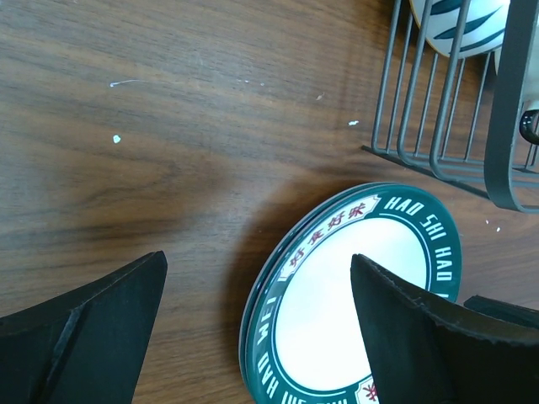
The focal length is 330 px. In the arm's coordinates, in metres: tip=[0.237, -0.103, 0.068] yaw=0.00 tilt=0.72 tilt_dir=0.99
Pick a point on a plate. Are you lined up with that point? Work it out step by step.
Plate: at (306, 353)
Where the gripper would land, going straight down: (217, 222)
Error right in the picture: about 0.062 m
Error up in the picture: about -0.109 m
Picture right, in the arm's axes = (cos(yaw), sin(yaw)) = (cos(0.00), sin(0.00)) = (1.000, 0.000)
Picture up, in the arm's axes = (-sin(yaw), cos(yaw)) = (0.000, 1.000)
Move = error right * picture right + error up * picture up = 0.062 * (1.000, 0.000) + (-0.109) * (0.000, 1.000) = (0.062, -0.109) m
New position = tip + move = (0.237, -0.103) + (0.062, -0.109) = (0.299, -0.212) m
Distance to move = sqrt(0.062^2 + (-0.109)^2) = 0.125 m
Lined up (within 0.02 m)? 0.125 >= 0.02, so no
